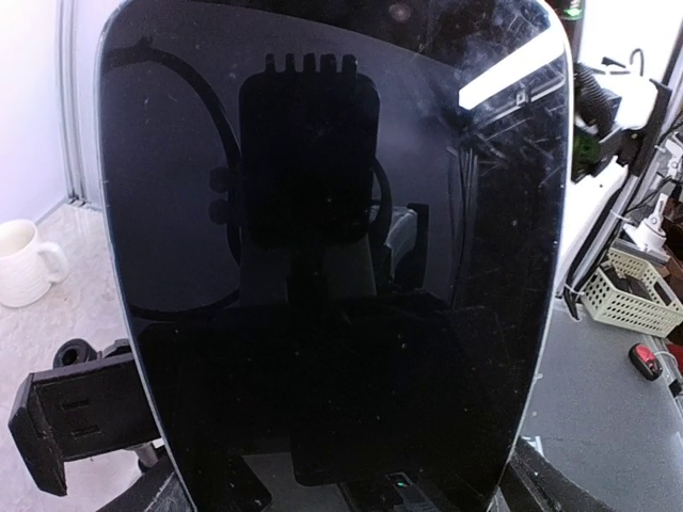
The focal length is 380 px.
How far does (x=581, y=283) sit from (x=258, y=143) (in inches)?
30.38

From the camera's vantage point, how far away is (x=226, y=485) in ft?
0.21

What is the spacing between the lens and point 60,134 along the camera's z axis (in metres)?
0.55

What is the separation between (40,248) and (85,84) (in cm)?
34.3

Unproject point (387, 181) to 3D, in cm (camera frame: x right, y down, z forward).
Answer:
(0.7, -1.1, 5.3)

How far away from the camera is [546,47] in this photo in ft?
0.16

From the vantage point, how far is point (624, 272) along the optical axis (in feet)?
2.46

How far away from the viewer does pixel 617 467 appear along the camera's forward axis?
0.37 meters

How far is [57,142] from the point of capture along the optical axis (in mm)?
550

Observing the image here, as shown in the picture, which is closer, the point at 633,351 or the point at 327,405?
the point at 327,405

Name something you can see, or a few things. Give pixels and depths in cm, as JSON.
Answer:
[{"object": "phone", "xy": [332, 266], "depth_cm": 5.5}, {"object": "white mug", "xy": [26, 261], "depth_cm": 36.9}]

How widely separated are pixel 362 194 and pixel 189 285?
29mm

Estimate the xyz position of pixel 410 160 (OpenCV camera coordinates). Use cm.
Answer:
(1.0, -1.4, 5.3)

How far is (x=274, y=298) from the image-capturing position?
0.183 feet

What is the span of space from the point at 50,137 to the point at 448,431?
2.526ft

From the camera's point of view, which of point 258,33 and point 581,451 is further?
point 581,451

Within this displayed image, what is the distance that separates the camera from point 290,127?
5.0 cm

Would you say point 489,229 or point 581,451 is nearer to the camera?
point 489,229
